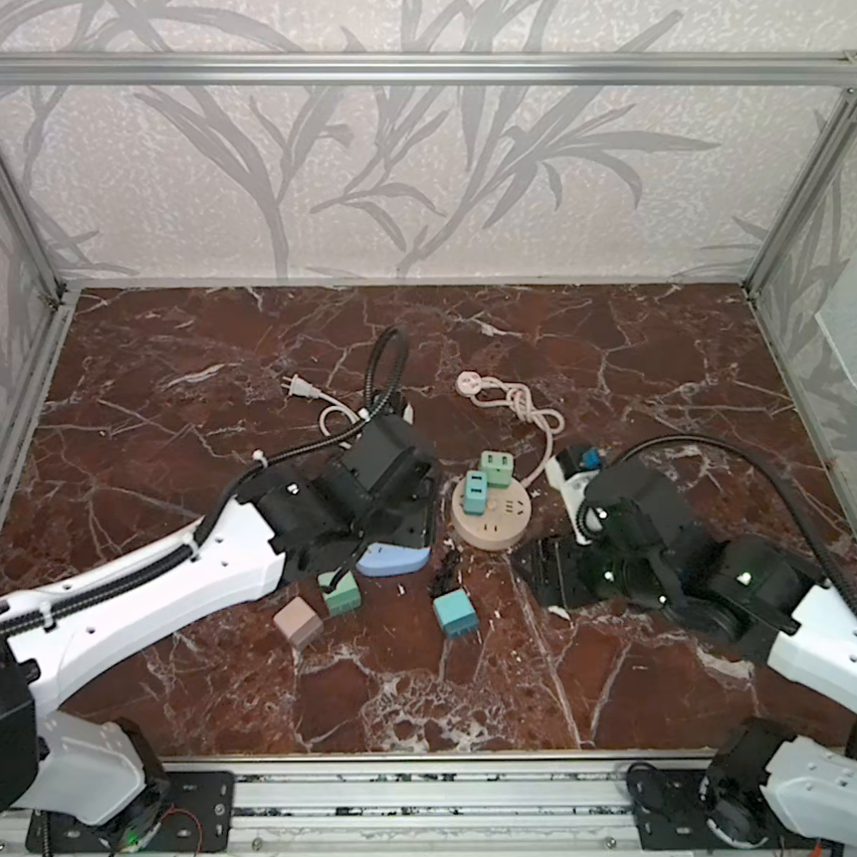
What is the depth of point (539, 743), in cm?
80.0
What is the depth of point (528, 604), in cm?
89.7
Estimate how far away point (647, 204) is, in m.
1.176
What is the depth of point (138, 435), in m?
1.057
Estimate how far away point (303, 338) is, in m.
1.170
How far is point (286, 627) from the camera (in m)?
0.853
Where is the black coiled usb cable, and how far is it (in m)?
(449, 576), 0.907 m
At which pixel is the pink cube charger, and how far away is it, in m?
(298, 624), 0.854 m
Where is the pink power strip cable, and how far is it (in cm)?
(486, 393), 109.6 cm
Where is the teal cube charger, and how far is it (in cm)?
(458, 618), 86.2 cm
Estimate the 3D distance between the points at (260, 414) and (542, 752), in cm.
56.2
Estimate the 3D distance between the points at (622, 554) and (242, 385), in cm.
65.1
